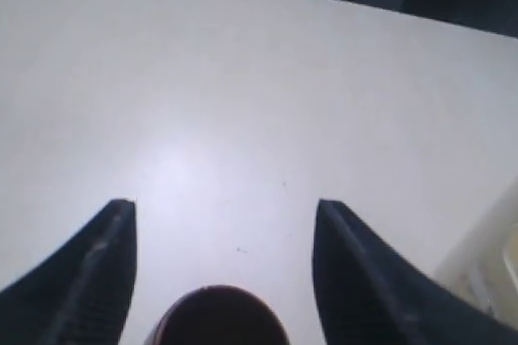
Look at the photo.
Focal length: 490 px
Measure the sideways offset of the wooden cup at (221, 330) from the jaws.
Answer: 3 mm left.
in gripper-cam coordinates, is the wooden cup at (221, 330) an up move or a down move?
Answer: Down.
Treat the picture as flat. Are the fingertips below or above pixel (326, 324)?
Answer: Above.
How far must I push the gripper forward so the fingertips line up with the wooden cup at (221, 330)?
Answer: 108 mm.
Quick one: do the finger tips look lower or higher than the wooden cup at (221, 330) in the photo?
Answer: Higher.
